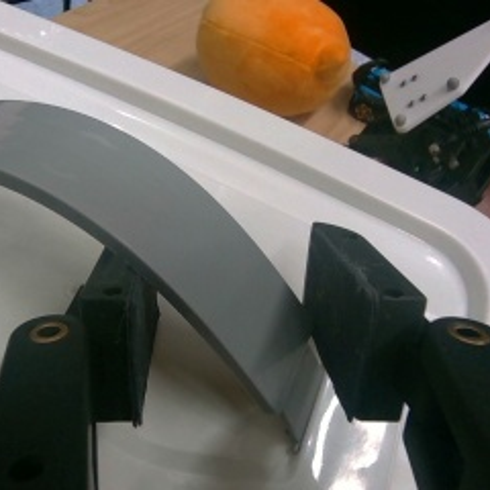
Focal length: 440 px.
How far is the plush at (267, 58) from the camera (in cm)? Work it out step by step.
Physical span ≈ 13.6 cm
Endpoints: (199, 58), (350, 58)
Apparent span = 350 − 199 = 151 px
Depth = focal length × physical span / apparent span = 440 × 13.6 / 151 = 39.6 cm
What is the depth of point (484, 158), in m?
0.281
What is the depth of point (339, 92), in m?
0.479
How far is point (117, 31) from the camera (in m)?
0.534
